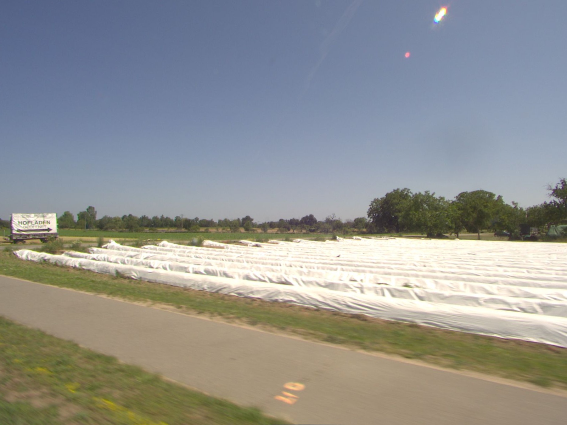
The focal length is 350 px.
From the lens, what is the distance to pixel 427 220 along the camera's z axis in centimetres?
5954

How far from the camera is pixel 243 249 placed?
90.9 ft

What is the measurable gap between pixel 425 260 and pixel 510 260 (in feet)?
18.6

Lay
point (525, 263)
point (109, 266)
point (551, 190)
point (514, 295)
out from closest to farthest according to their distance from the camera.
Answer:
1. point (514, 295)
2. point (109, 266)
3. point (525, 263)
4. point (551, 190)

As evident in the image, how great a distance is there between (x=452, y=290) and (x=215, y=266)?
9114mm

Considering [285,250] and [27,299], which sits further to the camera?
[285,250]

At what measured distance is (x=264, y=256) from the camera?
2129cm

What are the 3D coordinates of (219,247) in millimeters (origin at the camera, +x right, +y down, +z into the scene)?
(-5339, 2789, 29408)

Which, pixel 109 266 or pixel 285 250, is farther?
pixel 285 250

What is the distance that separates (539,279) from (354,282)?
284 inches

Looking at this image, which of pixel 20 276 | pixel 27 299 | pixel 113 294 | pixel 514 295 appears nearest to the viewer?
pixel 27 299

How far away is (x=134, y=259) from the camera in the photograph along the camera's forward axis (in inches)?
714

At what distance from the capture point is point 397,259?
2029 cm

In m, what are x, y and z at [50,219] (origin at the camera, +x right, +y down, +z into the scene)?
(-23.31, 0.69, 36.34)

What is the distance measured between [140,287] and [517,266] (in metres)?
17.1

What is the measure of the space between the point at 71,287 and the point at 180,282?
3348mm

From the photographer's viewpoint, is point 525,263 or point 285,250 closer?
point 525,263

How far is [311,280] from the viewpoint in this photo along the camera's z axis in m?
11.7

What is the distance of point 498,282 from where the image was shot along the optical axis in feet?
39.4

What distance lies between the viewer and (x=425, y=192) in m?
65.5

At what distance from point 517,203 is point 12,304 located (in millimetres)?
64905

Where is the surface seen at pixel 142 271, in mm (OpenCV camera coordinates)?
(-5640, 2294, 14309)

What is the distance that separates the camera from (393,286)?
10285mm
